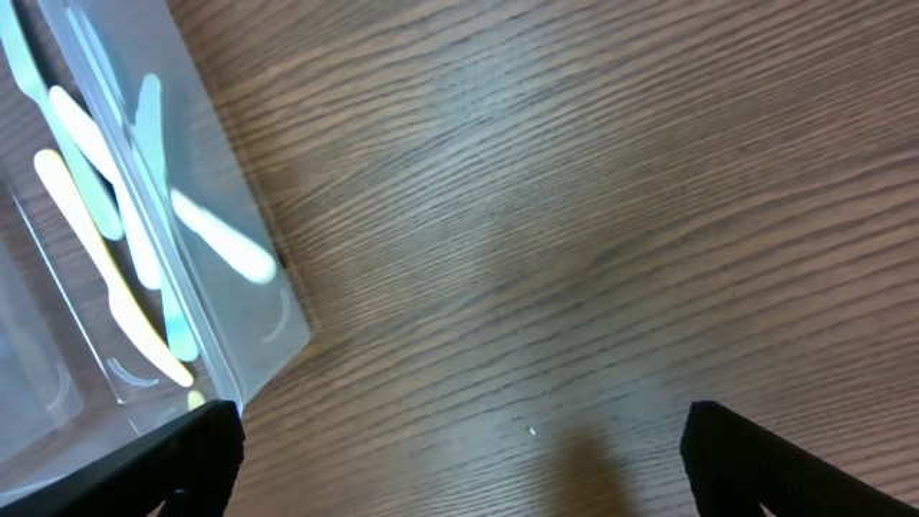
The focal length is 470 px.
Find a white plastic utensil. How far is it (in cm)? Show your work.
Position in the image: (52, 171)
Opposite edges: (37, 154), (172, 379)
Span in pixels = sqrt((172 - 37)^2 + (379 - 154)^2) = 262 px
Actual span: about 16.7 cm
Distance from the camera = focal length * actual span / span in pixels = 470 * 16.7 / 262 = 30.0 cm
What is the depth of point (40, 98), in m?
0.287
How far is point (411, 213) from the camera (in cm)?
27.2
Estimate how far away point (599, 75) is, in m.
0.243
